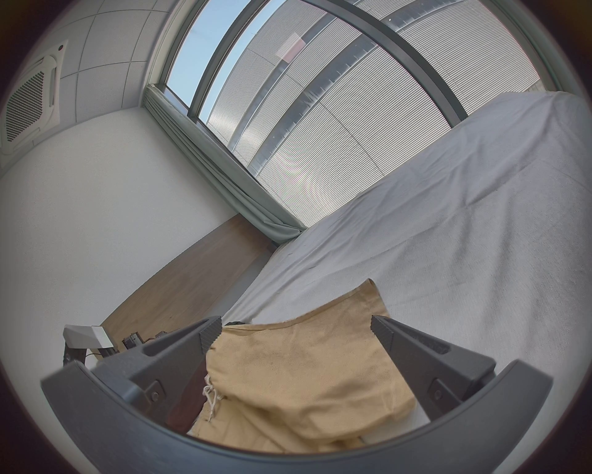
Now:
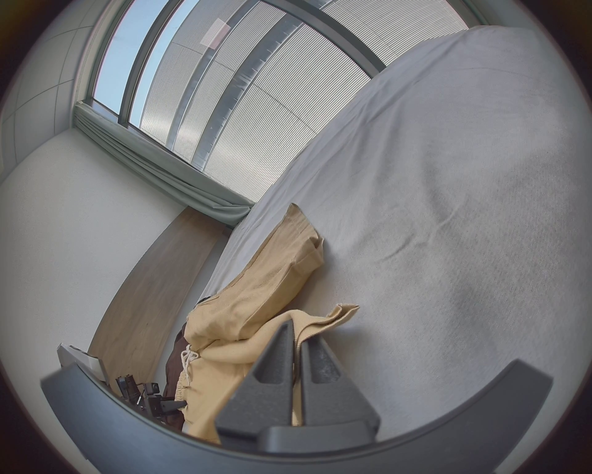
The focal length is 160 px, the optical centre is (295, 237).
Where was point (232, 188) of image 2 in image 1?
[286, 206]
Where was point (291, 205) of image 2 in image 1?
[368, 280]
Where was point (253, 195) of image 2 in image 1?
[305, 217]
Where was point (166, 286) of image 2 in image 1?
[199, 286]
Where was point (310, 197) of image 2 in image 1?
[391, 279]
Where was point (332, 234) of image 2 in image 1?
hidden
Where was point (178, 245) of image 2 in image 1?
[221, 249]
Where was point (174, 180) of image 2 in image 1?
[232, 186]
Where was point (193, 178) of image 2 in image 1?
[250, 188]
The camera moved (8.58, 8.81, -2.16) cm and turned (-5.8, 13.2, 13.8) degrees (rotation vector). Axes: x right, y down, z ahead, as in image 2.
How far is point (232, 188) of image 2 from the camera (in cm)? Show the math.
In image 1: (286, 206)
Lens distortion: small
Without the rotation = (286, 206) rotated by (5.8, -13.2, -13.8) degrees = (238, 195)
Disparity in y = 195 - 188 = 7 px, too small to triangulate
Depth: about 122.2 cm
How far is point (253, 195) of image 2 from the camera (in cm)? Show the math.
In image 1: (305, 217)
Lens distortion: small
Without the rotation = (305, 217) rotated by (5.8, -13.2, -13.8) degrees = (261, 203)
Disparity in x = 261 - 253 = 8 px, too small to triangulate
Depth: about 126.0 cm
